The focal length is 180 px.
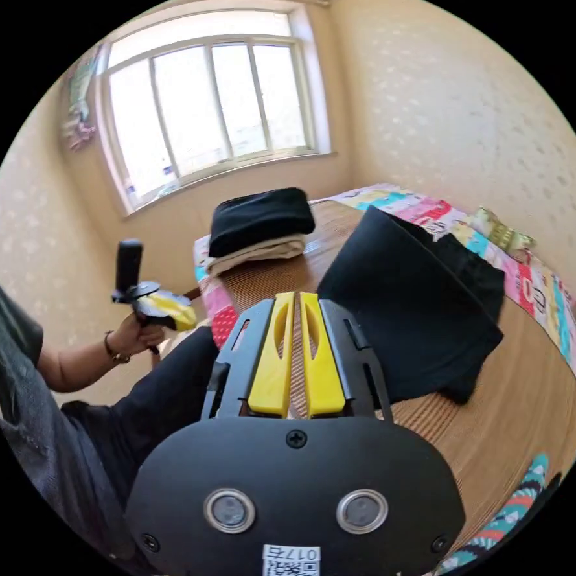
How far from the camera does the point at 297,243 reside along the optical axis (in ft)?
2.174

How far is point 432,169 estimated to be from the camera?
3.293 feet

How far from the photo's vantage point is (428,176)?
3.502ft

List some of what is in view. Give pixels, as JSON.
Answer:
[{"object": "ribbed bamboo mat", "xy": [542, 403]}, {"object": "window", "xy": [205, 104]}]

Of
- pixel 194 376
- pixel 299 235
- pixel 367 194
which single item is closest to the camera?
pixel 194 376

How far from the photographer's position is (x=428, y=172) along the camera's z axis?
1046mm

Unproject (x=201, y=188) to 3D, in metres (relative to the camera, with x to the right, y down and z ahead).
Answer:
(-0.732, -0.835, 1.317)

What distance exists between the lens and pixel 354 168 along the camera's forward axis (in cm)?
169.4

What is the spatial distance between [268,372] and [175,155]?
1868 mm

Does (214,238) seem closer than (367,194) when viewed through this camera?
Yes

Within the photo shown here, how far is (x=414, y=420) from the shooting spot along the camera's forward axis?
26.3cm

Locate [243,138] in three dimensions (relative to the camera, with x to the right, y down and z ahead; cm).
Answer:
(-42.5, -139.7, 136.3)

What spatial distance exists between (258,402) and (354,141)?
2.260 m

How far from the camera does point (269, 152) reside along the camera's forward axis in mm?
1521

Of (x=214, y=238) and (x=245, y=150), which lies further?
(x=245, y=150)

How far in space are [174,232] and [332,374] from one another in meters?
1.746

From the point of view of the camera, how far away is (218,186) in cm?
136.8

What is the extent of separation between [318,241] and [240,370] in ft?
2.713
